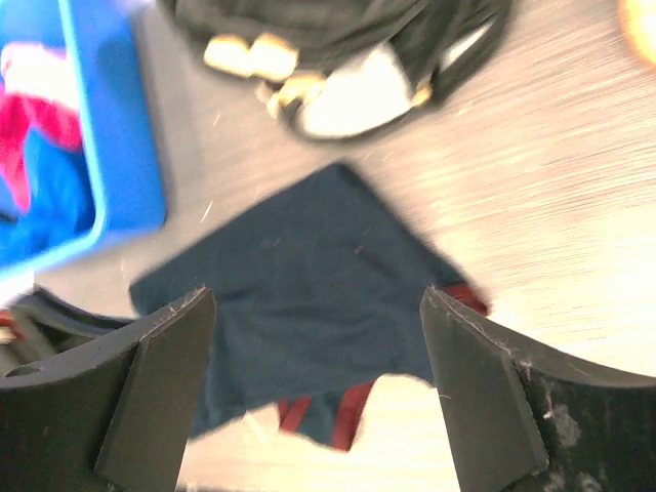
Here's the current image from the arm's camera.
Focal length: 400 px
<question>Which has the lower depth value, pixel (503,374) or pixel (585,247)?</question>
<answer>pixel (503,374)</answer>
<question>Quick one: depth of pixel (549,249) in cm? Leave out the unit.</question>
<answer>36.8</answer>
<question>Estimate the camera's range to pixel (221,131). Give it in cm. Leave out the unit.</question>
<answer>53.4</answer>
